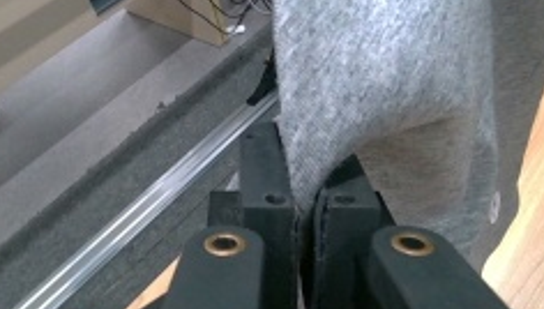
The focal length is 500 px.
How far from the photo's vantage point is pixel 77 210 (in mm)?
1316

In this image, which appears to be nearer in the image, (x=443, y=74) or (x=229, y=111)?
(x=443, y=74)

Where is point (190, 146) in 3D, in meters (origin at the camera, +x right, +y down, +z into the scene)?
(-0.233, -0.024, 1.409)

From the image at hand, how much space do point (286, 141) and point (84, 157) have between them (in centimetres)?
146.2

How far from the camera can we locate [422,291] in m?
0.066

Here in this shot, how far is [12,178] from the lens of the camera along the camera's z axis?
1436 mm

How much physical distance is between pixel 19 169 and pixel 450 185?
60.20 inches

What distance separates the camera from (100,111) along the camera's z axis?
5.149 ft

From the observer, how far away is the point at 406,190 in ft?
0.546

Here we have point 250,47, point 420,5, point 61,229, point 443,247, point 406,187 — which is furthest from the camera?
point 250,47

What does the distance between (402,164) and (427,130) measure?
0.019 m

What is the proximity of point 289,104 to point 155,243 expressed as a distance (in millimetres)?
1194

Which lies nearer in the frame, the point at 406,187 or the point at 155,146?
the point at 406,187

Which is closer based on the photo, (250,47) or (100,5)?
(100,5)

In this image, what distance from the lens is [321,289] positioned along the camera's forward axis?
8.7cm

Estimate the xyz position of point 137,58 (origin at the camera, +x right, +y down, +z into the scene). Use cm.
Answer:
(-48.0, -34.1, 174.1)

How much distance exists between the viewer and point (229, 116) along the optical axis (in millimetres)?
1466

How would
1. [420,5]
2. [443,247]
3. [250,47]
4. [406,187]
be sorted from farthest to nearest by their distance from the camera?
[250,47] → [406,187] → [420,5] → [443,247]

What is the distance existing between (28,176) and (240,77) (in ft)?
2.318

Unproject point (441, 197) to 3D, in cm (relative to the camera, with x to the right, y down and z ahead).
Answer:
(5.7, 1.4, 17.3)

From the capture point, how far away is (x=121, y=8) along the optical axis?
137.3cm

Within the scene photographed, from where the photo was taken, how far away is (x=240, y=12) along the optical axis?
1811mm

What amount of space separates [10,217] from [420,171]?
1.417 metres
